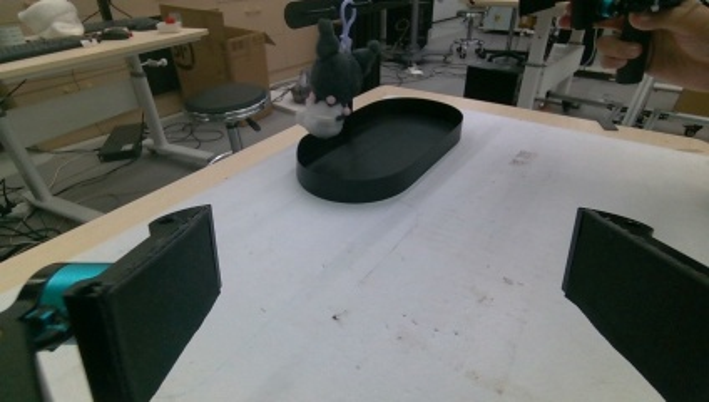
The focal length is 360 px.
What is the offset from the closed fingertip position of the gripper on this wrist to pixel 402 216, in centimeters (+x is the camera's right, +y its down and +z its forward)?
(4.0, 0.9, 26.6)

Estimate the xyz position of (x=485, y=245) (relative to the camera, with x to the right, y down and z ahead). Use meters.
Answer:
(0.122, 0.042, 0.339)

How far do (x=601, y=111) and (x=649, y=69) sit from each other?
2.301 metres

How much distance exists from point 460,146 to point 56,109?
1.703m

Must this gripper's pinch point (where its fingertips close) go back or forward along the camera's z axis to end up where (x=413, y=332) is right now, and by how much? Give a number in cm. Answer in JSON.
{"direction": "forward", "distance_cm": 14.9}

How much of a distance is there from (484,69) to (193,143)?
1.748 meters

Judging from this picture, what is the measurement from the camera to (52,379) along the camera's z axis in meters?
0.238

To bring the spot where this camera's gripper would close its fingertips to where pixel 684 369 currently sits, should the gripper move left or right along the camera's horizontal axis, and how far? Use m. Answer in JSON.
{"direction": "right", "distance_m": 0.045}

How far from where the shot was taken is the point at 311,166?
47.1cm

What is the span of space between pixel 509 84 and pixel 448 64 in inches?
62.81

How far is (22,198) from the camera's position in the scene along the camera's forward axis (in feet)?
5.069

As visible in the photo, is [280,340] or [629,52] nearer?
[280,340]

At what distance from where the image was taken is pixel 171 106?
244.4 centimetres

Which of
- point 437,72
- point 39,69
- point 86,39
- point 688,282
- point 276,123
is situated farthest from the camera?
point 437,72

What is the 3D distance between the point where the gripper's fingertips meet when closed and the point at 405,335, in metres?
0.173

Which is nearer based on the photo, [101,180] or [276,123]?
[101,180]

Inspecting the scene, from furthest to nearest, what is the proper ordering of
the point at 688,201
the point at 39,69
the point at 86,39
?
1. the point at 86,39
2. the point at 39,69
3. the point at 688,201

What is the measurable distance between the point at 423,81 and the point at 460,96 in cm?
44.5

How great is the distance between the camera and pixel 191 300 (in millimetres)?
73

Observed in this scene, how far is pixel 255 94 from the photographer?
1341 mm

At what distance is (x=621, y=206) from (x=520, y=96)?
1.789 metres

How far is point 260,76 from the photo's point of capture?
2213mm

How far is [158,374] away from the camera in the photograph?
61mm

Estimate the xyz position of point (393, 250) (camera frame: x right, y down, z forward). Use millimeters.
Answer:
(36, 46, 337)

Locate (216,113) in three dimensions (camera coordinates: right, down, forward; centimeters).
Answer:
(-48.1, -30.4, 125.8)

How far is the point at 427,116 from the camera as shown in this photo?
1.974ft

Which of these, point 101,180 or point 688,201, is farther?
point 101,180
